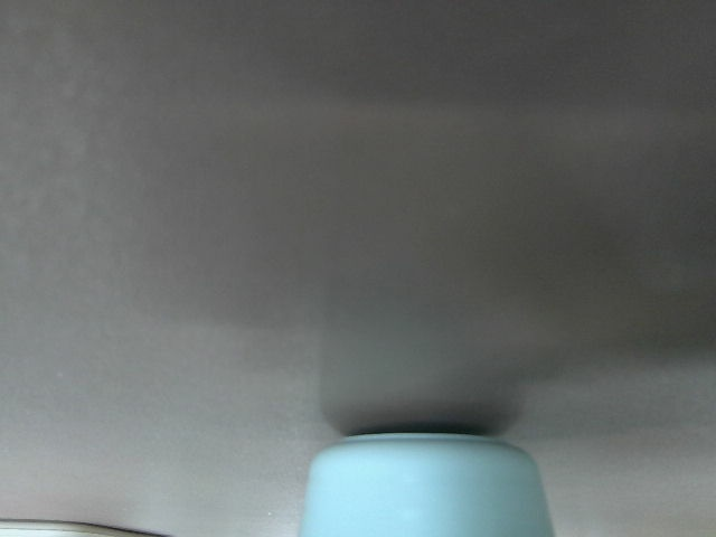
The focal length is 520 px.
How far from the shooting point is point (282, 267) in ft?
0.201

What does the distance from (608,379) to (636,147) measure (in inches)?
2.46

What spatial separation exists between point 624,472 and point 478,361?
126 mm

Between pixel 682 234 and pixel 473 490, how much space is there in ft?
0.209

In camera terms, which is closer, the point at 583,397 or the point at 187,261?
the point at 187,261

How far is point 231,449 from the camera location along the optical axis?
0.518ft

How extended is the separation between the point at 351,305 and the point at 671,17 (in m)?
0.047

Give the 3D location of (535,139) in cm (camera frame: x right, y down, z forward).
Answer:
(1.4, -1.1, 4.2)

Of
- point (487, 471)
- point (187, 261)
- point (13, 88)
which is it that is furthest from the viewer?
point (487, 471)

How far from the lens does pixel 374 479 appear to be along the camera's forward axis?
101 millimetres

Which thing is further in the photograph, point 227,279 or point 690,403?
point 690,403

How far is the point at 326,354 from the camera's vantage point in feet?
0.280

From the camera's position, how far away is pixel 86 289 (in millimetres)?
68

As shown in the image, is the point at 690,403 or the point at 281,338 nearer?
the point at 281,338

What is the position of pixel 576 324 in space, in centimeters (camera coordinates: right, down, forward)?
(3.1, 0.8, 7.3)

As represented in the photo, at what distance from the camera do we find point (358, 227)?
0.175ft

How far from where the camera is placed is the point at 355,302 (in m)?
0.069

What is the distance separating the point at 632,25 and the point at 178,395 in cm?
10.2

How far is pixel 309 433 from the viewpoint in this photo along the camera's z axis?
136 mm

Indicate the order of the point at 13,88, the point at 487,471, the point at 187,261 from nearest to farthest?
the point at 13,88
the point at 187,261
the point at 487,471

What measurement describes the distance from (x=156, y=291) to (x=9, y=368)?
49 mm

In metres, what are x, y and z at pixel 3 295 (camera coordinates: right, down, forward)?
(-0.048, 0.003, 0.070)

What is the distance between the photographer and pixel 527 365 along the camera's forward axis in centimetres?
8.8
